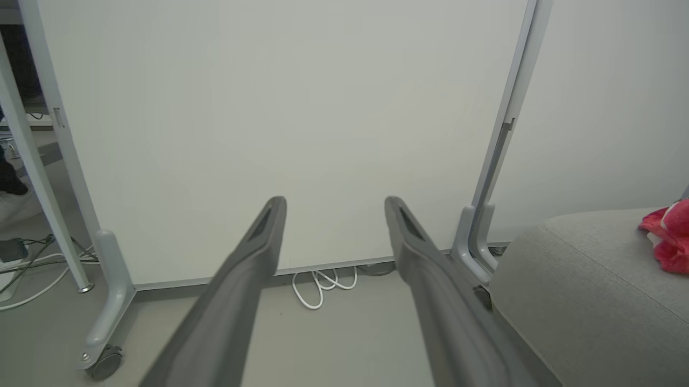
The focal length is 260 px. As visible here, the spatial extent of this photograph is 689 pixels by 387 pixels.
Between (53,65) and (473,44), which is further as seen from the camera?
(473,44)

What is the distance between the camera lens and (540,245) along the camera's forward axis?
51.5 centimetres

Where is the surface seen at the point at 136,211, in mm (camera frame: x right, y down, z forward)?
(-457, 58, 571)

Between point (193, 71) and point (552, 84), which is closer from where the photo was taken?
point (193, 71)

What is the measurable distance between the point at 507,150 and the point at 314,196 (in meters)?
0.573

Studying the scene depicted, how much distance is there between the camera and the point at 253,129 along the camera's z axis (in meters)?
0.561

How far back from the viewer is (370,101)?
59.5 cm

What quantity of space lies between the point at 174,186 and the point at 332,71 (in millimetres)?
425

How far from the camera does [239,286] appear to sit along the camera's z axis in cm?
7.1

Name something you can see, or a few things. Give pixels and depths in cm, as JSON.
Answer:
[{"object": "seat", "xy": [586, 290], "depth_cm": 41.7}]

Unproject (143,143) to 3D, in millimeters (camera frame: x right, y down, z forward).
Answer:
(-401, -85, 521)

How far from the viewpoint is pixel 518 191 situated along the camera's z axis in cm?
83.3

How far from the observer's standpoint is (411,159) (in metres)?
0.684

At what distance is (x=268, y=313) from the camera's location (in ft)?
2.269

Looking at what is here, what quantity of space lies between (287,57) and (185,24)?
0.185 meters

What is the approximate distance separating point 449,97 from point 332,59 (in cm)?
30.1

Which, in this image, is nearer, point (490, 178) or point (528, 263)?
point (528, 263)

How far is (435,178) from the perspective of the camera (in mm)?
727
